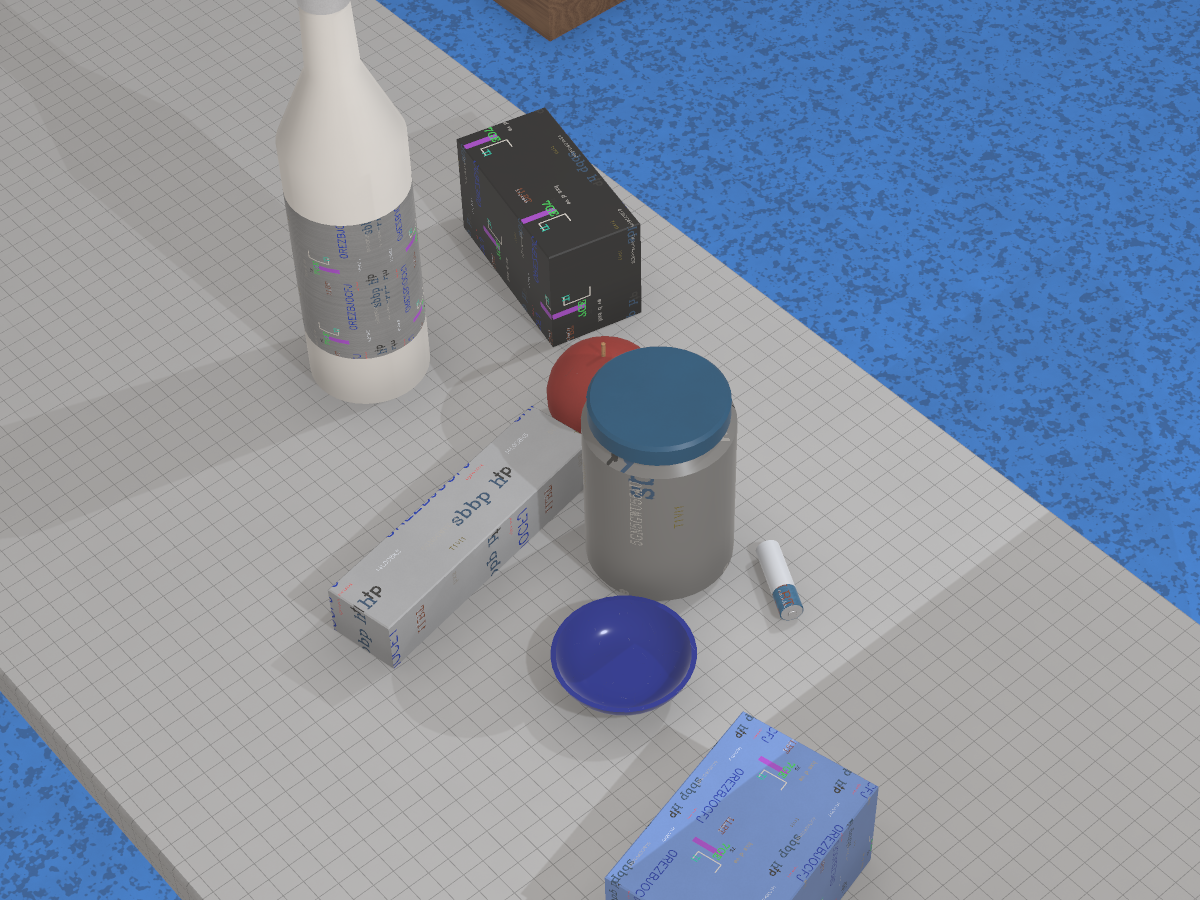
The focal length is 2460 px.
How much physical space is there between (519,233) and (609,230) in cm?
5.9

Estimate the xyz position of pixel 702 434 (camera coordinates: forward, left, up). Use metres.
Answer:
(1.330, -0.055, 0.008)

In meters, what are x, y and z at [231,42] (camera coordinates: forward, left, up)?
(1.776, 0.266, 0.294)

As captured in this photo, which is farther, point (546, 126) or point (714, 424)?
point (546, 126)

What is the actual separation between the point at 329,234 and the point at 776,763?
1.355 ft

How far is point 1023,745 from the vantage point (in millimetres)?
1349

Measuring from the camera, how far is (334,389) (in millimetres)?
1530

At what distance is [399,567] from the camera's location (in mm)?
1394

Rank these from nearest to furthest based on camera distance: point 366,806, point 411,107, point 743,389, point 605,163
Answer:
point 366,806 → point 743,389 → point 411,107 → point 605,163

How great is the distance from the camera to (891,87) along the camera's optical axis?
122.09 inches

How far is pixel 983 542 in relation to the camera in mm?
1446

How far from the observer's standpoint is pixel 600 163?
118.72 inches

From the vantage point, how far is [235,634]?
1.412m

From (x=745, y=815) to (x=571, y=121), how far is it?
1927mm

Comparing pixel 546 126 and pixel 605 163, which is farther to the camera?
pixel 605 163

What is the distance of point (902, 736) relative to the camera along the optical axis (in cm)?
135.4

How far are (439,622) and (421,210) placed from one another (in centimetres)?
35.5
